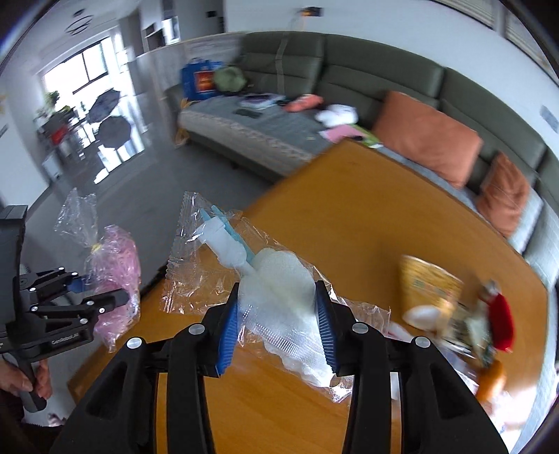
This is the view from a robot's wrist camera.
At which pixel can you see a pink bag, and how far away, in cm? Format: JSON Answer: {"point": [112, 272], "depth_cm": 16.9}
If I drew a straight line from the spot at (131, 256) to the spot at (360, 331), how long would it be? In cm, please. Format: JSON Answer: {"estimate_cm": 22.4}
At which pixel can you see the table, and how far away, in cm? Format: JSON Answer: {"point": [349, 217], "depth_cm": 33.0}
